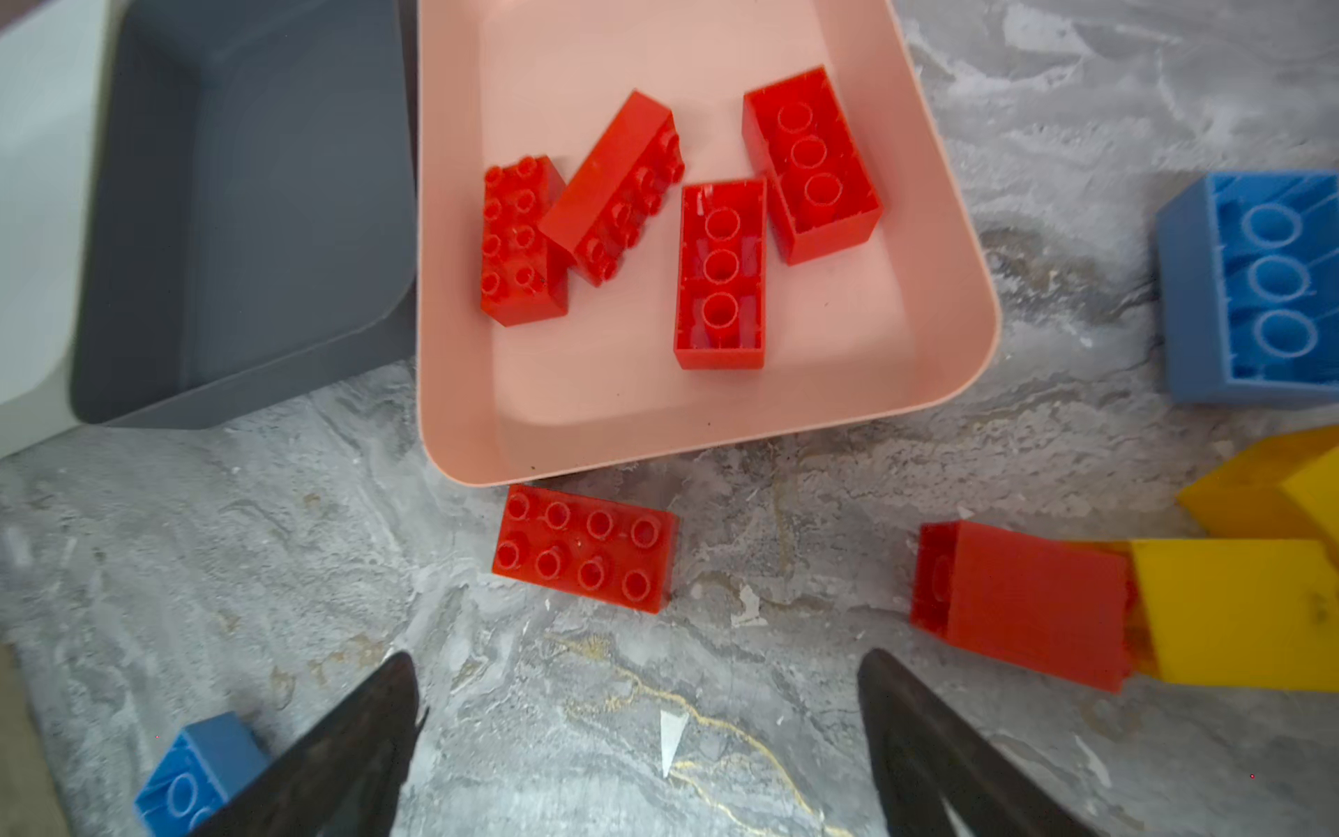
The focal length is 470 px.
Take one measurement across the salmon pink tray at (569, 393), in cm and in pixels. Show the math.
Real size ≈ 19.3 cm
Edge pixels: (420, 242), (977, 242)
Apparent size = 977 - 420 = 557 px
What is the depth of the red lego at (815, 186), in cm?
17.6
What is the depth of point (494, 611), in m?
0.187
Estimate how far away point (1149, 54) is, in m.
0.177
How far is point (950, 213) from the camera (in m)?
0.142
